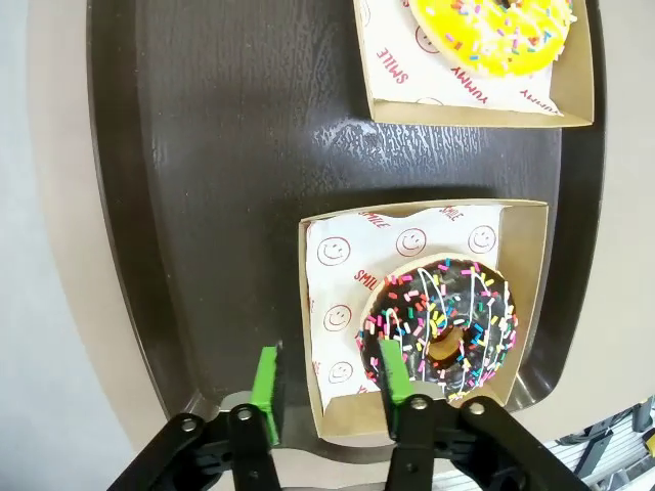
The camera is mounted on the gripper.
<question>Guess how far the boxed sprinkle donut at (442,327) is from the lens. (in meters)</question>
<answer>Around 0.188 meters.</answer>
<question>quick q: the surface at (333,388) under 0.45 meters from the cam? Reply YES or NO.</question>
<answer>YES.</answer>
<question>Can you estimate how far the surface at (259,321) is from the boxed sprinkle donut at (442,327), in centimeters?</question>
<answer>Around 10.9 centimeters.</answer>
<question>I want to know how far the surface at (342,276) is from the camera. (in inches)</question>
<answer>Around 7.9 inches.</answer>
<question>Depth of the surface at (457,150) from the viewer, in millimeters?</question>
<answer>Around 194 millimeters.</answer>
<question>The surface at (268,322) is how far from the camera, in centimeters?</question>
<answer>Around 22.4 centimeters.</answer>
